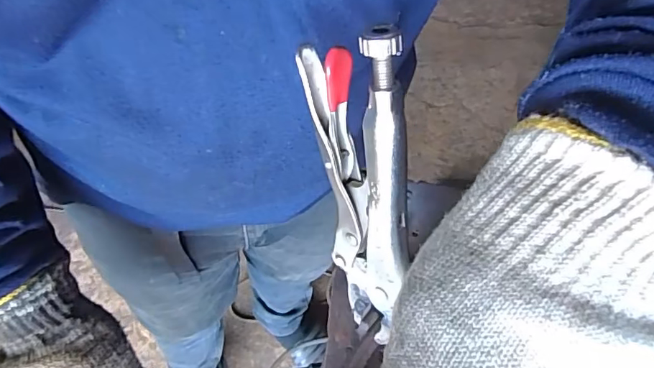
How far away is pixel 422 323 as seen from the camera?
146 millimetres

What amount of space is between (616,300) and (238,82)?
0.183 metres

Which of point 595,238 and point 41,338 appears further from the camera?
point 41,338

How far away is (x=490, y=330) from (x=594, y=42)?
10.2 cm

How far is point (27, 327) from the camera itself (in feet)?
1.074

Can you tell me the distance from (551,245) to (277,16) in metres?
0.160

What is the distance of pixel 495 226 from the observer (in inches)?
5.76

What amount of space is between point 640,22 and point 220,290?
59.8 cm

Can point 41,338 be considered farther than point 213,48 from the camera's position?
Yes

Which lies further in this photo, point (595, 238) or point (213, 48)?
point (213, 48)

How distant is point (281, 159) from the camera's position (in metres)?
0.290

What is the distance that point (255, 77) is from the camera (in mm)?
242

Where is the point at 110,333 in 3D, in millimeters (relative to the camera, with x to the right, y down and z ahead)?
(-156, 108, 350)

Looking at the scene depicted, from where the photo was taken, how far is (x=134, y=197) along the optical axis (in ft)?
1.128

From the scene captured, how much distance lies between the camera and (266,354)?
3.645 feet

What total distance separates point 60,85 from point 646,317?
25.8 centimetres

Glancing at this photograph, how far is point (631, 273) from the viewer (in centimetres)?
13.3

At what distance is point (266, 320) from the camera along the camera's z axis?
1014mm

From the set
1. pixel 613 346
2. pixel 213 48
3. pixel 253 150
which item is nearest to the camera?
pixel 613 346

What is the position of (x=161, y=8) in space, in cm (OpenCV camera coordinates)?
(-7.4, -7.8, 21.8)

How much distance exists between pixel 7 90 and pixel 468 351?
243 mm

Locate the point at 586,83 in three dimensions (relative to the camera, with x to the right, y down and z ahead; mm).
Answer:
(82, -32, 154)

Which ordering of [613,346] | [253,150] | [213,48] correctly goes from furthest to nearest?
[253,150]
[213,48]
[613,346]
